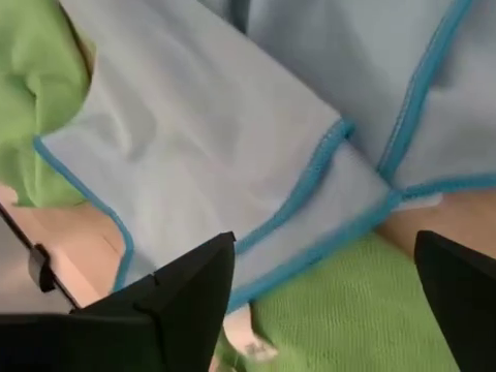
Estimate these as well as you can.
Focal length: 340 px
the stitched blue hem at pixel (x=406, y=125) L-R distance from jaws (cm): 3.3 to the right
TCP lateral offset to the green towel at pixel (x=23, y=67) (cm): 21.9 to the left
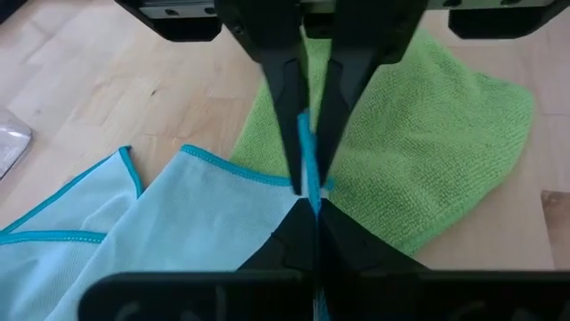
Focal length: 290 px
the green towel at pixel (x=436, y=133) L-R distance from jaws (cm): 7.7 to the right
TCP lateral offset to the stitched blue hem at pixel (x=34, y=235) (cm): 17.9 to the left
